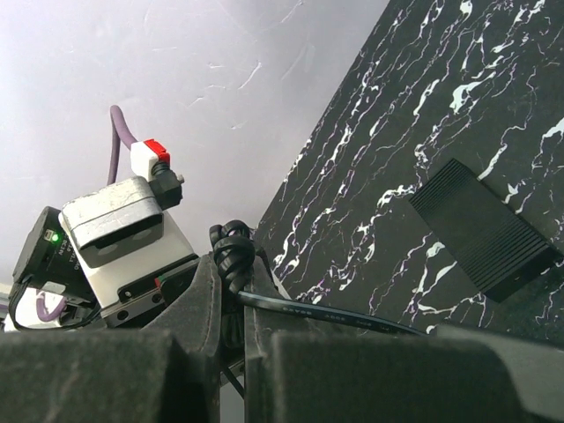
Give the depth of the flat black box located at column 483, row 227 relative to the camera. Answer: Approx. 35.5 centimeters
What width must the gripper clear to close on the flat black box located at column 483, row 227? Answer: Approx. 6.5 centimeters
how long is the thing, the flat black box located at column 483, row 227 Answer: Approx. 13.7 centimeters
